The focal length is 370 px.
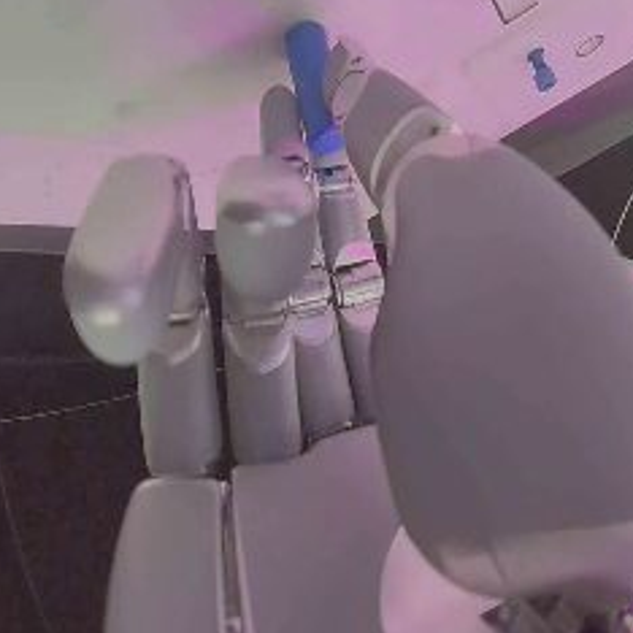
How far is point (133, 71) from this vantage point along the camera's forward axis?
126mm

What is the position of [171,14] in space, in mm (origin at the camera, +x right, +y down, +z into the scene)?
(-56, -79, 107)

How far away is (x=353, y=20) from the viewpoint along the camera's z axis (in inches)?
5.08

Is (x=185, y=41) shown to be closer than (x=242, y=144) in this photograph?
Yes

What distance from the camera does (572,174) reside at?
0.569m

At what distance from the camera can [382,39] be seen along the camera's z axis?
0.143 metres

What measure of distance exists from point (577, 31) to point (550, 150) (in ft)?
0.948

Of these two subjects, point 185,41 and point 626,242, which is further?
point 626,242

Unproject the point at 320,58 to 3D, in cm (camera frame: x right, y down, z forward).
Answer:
(-0.2, -7.2, 11.5)

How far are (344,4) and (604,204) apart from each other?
688 millimetres

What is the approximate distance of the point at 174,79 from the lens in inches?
5.38

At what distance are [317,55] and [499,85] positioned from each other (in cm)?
15.4

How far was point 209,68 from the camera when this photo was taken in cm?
13.8

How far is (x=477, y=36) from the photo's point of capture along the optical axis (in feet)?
0.491

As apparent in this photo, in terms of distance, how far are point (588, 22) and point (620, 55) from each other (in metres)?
0.100

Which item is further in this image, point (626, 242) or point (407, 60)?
point (626, 242)

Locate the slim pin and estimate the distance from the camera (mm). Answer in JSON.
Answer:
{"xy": [315, 90], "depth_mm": 117}

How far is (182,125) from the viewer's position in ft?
0.545
